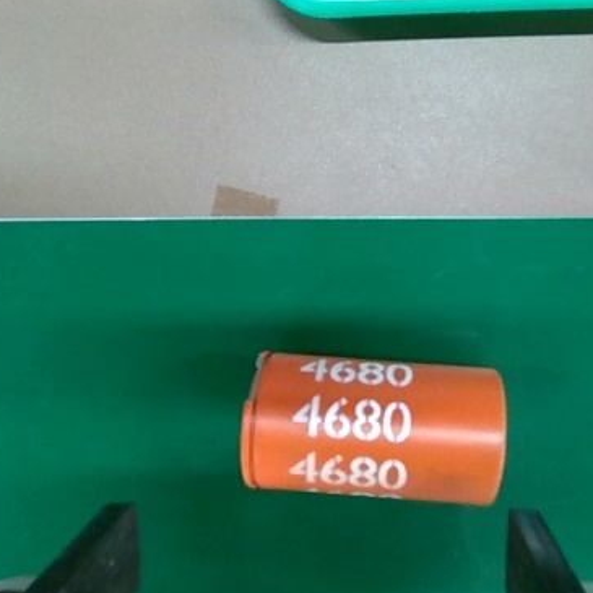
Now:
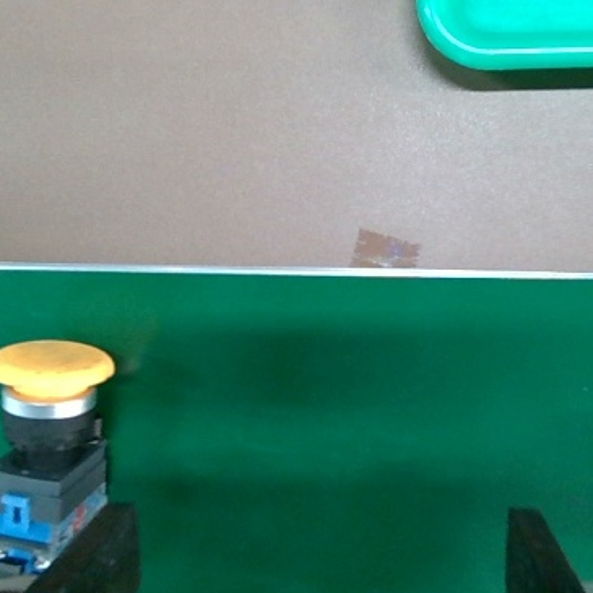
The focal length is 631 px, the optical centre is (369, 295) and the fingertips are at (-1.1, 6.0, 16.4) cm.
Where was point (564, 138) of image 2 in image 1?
[417, 89]
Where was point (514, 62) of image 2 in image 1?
[353, 10]
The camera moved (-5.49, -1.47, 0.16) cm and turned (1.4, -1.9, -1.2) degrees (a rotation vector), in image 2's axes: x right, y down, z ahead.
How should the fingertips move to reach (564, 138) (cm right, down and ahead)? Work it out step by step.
Match in image 1: (417, 89)
Lens distortion: small
With the camera's turn undone = (417, 89) rotated by (-1.4, 1.9, 1.2) degrees = (442, 107)
Shift in x = 442 − 564 = -122 px
Pixels from centre = 442 − 369 = 73 px
Depth = (focal length × move right − pixels from centre × move ahead) ÷ shift = (631 × (-5.49) − 73 × 0.16) ÷ (-122) = (-3464.19 − 11.68) ÷ (-122) = -3475.87 ÷ (-122) = 28.5 cm
Right of the camera = (x − centre x) × depth ÷ focal length = (564 − 369) × 28.5 ÷ 631 = 8.8 cm
Down from the camera = (y − centre y) × depth ÷ focal length = (138 − 295) × 28.5 ÷ 631 = -7.1 cm
Offset = (right, down, depth) − fingertips = (8.8, -7.1, 28.5) − (-1.1, 6.0, 16.4) = (9.9, -13.1, 12.1) cm
Would closing now pinch that exact spot? no
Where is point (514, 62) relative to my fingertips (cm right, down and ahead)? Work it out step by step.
Match in image 1: (353, 10)
Lens distortion: small
With the camera's turn undone = (353, 10) rotated by (-1.4, 1.9, 1.2) degrees = (380, 28)
Shift in x = 380 − 514 = -134 px
Pixels from centre = 380 − 369 = 11 px
Depth = (focal length × move right − pixels from centre × move ahead) ÷ shift = (631 × (-5.49) − 11 × 0.16) ÷ (-134) = (-3464.19 − 1.76) ÷ (-134) = -3465.95 ÷ (-134) = 25.9 cm
Right of the camera = (x − centre x) × depth ÷ focal length = (514 − 369) × 25.9 ÷ 631 = 6.0 cm
Down from the camera = (y − centre y) × depth ÷ focal length = (62 − 295) × 25.9 ÷ 631 = -9.6 cm
Offset = (right, down, depth) − fingertips = (6.0, -9.6, 25.9) − (-1.1, 6.0, 16.4) = (7.1, -15.6, 9.5) cm
Would closing now pinch that exact spot? no
